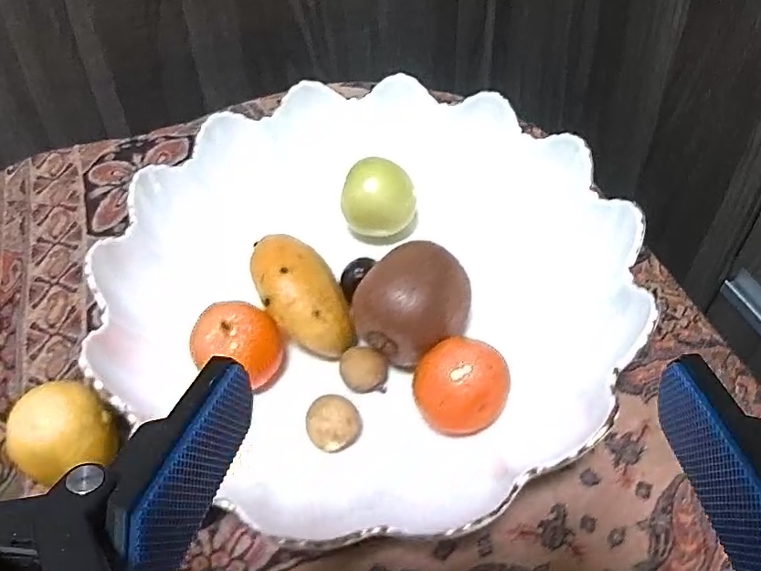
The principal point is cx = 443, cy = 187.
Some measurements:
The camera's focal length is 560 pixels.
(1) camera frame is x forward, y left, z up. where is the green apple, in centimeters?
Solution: (32.4, 4.3, 0.4)
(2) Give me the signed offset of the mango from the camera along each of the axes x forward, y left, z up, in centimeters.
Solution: (26.5, 7.5, -4.5)
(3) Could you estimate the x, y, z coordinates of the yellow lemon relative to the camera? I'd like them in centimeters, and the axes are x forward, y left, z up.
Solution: (19.8, 18.2, -10.6)
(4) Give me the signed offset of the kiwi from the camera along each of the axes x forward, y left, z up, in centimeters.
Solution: (25.7, 1.9, -4.6)
